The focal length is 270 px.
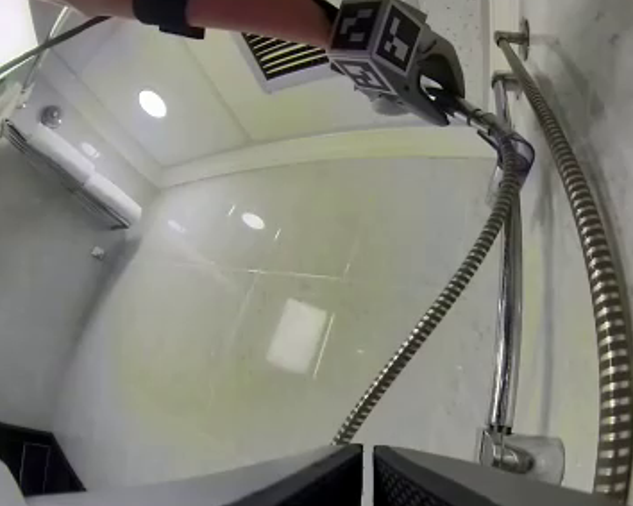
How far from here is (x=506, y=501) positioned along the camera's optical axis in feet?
0.131

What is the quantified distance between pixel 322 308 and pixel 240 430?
0.989ft

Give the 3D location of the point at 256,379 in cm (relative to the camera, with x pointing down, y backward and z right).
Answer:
(25.5, -51.9, -13.1)

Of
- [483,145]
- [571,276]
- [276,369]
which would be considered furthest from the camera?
[483,145]

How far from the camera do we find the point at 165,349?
0.686 m

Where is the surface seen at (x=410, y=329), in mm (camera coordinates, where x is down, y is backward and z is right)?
(135, -446, 166)

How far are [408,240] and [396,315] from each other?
0.173 meters

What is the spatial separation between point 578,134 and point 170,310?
0.921m

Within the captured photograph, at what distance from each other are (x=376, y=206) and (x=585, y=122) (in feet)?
1.664

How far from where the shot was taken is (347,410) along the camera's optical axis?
41.1 centimetres

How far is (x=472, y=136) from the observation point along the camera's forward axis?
0.616m

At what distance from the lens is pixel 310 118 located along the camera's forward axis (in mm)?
798

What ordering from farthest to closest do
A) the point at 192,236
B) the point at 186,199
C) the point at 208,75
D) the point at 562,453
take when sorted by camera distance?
the point at 186,199
the point at 192,236
the point at 208,75
the point at 562,453

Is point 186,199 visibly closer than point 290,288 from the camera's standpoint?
No

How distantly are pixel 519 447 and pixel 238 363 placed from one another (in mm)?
549

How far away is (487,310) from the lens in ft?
1.330

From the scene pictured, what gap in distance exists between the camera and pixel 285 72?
0.691 meters

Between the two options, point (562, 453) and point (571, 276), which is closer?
point (562, 453)

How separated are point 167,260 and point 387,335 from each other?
2.628 ft

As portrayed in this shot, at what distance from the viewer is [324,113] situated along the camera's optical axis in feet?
2.508

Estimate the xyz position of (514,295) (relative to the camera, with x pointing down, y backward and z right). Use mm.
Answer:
(32, -192, 169)

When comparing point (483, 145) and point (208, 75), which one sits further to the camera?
point (208, 75)

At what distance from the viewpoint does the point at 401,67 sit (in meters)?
0.261
